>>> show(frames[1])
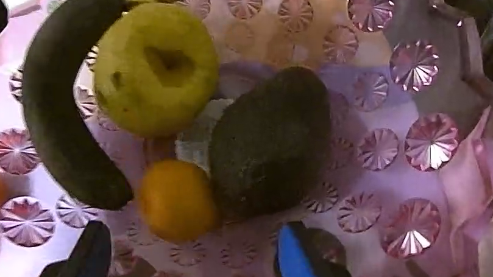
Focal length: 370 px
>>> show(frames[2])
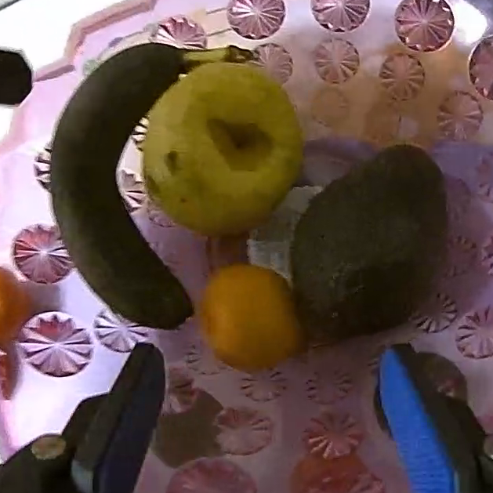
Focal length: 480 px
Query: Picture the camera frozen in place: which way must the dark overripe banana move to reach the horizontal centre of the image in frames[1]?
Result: right
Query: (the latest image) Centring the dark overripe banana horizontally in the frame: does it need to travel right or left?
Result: right
